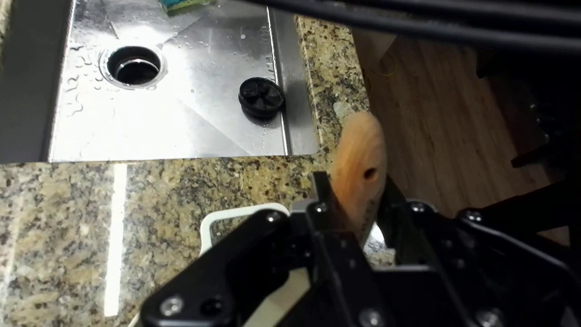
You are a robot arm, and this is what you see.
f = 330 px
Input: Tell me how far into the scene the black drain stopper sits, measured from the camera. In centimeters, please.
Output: 62.3 cm.
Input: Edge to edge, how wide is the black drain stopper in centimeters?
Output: 8.6 cm.
